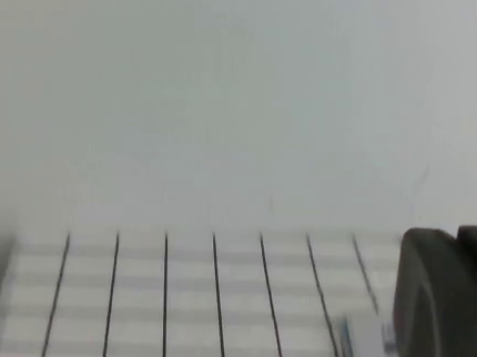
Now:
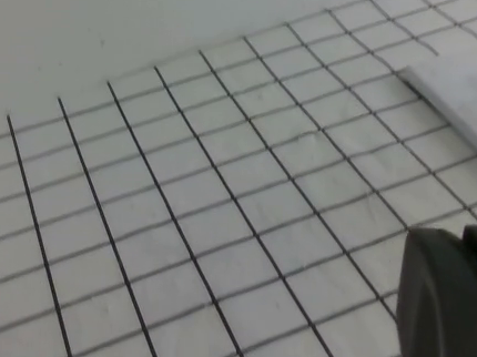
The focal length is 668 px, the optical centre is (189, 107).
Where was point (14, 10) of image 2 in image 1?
[210, 166]
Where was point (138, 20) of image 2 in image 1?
[308, 205]
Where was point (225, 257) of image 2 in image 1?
out of view
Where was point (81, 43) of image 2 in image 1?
[252, 208]
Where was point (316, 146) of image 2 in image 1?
out of view
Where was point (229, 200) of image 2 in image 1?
out of view
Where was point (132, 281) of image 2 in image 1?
out of view
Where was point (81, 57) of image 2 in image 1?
[247, 218]
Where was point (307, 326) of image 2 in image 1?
out of view
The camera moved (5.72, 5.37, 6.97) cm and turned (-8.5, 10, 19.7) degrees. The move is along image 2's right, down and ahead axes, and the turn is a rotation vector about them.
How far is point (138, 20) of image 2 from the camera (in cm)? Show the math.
Match in image 1: (308, 205)
Lens distortion: small
Without the rotation = (308, 205) rotated by (8.5, -10, -19.7) degrees = (200, 81)
Parallax in x = 200 − 138 = 62 px
Pixels from centre = 200 − 189 = 11 px
Depth = (focal length × move right − pixels from centre × move ahead) / parallax = (668 × 5.72 − 11 × 6.97) / 62 = (3820.96 − 76.67) / 62 = 3744.29 / 62 = 60.4 cm
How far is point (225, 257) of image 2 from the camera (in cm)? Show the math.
Match in image 1: out of view, so can't triangulate
Estimated depth ≈ 47.3 cm
